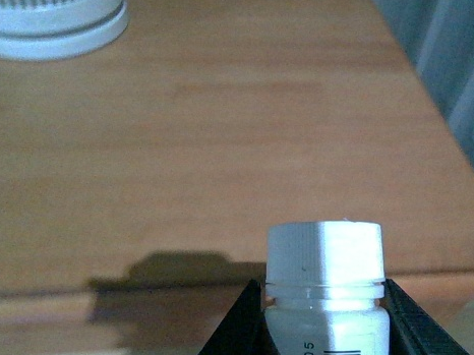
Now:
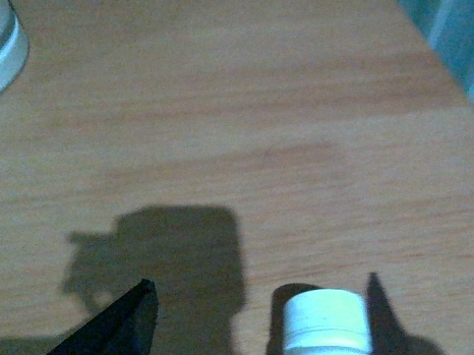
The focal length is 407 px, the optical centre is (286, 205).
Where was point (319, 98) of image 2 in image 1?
[313, 61]
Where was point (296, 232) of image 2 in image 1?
[287, 122]
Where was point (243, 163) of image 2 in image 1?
[259, 88]
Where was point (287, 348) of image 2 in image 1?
moved
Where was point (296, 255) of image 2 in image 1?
[285, 132]
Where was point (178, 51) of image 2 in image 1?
[223, 28]
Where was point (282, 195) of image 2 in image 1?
[281, 105]
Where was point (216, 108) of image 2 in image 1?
[245, 60]
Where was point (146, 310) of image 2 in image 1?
on the gripper
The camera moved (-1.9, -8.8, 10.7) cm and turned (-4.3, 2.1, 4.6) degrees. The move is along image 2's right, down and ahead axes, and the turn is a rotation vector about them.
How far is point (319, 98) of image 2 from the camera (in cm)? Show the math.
Same point in image 1: (313, 61)
Lens distortion: small
Corrected for the turn = (313, 61) rotated by (4.3, -2.1, -4.6) degrees = (285, 25)
Shift in y = 25 − 98 = -73 px
Pixels from centre = 25 − 205 = -180 px
Depth = (focal length × move down − pixels from centre × move ahead) ÷ shift = (407 × (-8.8) − (-180) × 10.7) ÷ (-73) = (-3581.6 − (-1926)) ÷ (-73) = -1655.6 ÷ (-73) = 22.7 cm
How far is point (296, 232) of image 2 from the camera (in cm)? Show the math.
Same point in image 1: (287, 122)
Lens distortion: small
Corrected for the turn = (287, 122) rotated by (4.3, -2.1, -4.6) degrees = (264, 90)
Shift in y = 90 − 232 = -142 px
Pixels from centre = 90 − 205 = -115 px
Depth = (focal length × move down − pixels from centre × move ahead) ÷ shift = (407 × (-8.8) − (-115) × 10.7) ÷ (-142) = (-3581.6 − (-1230.5)) ÷ (-142) = -2351.1 ÷ (-142) = 16.6 cm
